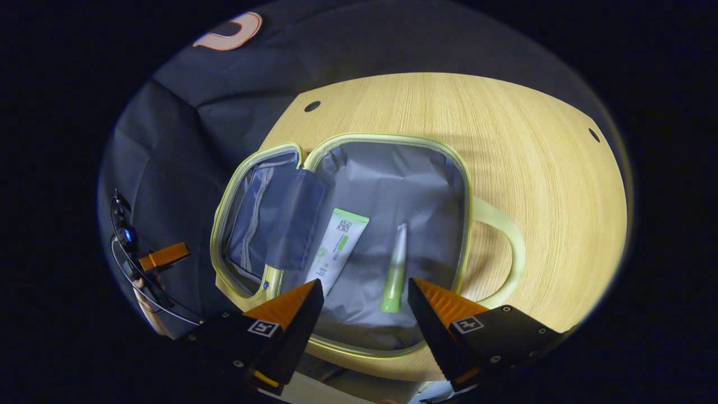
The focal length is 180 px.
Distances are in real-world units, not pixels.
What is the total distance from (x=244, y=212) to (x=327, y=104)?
38.4cm

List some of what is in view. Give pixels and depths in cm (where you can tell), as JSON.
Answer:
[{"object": "white-and-green skincare tube", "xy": [336, 249], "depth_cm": 24.8}, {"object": "slim green tube", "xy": [395, 275], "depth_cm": 21.1}, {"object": "round light-wood table", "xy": [549, 168]}]

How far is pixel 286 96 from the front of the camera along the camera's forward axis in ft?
1.67

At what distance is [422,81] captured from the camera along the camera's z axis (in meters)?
0.34

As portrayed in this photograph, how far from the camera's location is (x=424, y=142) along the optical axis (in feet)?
0.65

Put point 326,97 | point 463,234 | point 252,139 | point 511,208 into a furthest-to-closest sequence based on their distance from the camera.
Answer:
1. point 252,139
2. point 326,97
3. point 511,208
4. point 463,234

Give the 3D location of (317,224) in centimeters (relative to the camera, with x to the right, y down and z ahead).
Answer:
(-6.7, 3.1, 28.3)

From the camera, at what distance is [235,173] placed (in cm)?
33.3

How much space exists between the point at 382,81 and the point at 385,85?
2.9 cm

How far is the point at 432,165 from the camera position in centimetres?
21.8

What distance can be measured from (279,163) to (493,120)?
44.5 centimetres

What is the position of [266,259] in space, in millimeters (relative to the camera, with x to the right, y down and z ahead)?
(-133, 85, 225)

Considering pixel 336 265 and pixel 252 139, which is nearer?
pixel 336 265

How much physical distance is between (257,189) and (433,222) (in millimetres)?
349

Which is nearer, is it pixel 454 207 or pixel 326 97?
pixel 454 207

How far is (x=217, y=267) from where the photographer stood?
278 mm

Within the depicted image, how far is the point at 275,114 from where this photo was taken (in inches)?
22.99

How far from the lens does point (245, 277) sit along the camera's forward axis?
288 millimetres
